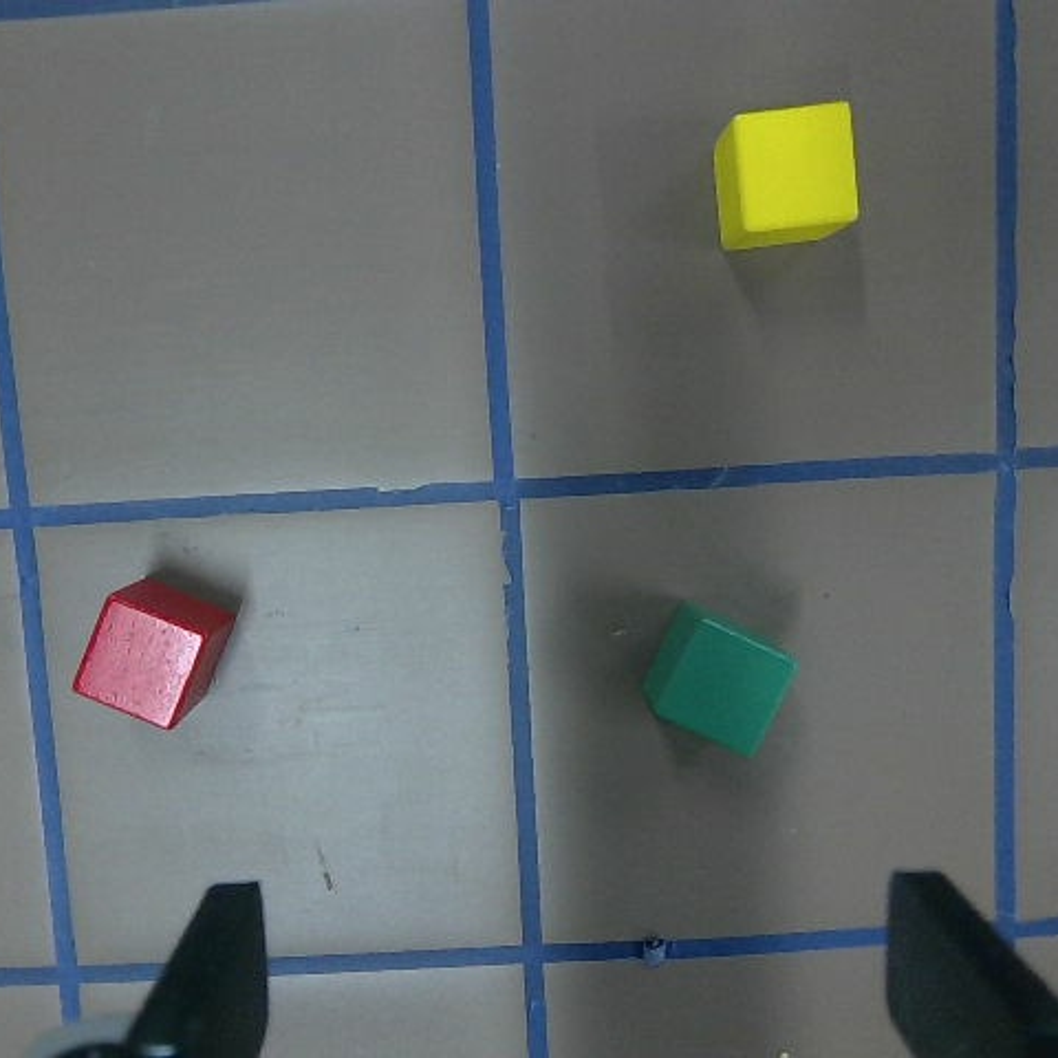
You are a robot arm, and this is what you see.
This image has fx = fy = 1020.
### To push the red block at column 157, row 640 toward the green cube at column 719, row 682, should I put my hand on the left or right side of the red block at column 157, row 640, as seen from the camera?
Left.

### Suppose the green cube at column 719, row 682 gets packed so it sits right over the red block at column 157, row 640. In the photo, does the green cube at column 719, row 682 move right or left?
Left.

